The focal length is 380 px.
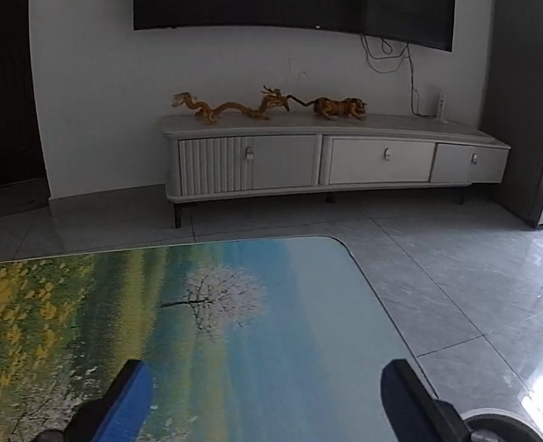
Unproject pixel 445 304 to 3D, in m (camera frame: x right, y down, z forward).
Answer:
(0.588, 0.268, 1.143)

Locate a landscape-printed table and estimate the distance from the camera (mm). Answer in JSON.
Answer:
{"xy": [60, 340], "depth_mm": 344}

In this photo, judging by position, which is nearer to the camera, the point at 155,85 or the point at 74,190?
the point at 155,85

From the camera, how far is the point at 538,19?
1431mm

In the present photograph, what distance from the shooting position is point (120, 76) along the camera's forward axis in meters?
1.44

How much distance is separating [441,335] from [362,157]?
87.3 centimetres

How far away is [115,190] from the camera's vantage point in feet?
5.45

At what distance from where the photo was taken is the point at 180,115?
1.57 m

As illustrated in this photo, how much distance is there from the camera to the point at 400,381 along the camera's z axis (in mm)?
92

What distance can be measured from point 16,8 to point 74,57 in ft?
2.90

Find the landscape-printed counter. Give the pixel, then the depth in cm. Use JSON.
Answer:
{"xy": [29, 340], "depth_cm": 33.8}

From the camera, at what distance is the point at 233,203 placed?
173.4cm

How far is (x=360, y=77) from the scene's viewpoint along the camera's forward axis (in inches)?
68.65

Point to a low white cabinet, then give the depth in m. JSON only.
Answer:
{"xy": [334, 157], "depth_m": 1.580}

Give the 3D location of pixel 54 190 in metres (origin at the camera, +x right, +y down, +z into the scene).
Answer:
(-1.047, -0.171, 1.596)

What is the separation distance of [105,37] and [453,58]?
70.82 inches

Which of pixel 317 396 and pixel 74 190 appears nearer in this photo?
pixel 317 396

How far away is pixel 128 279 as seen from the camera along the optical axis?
44.6cm

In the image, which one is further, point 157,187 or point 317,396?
point 157,187

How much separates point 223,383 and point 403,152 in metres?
1.57
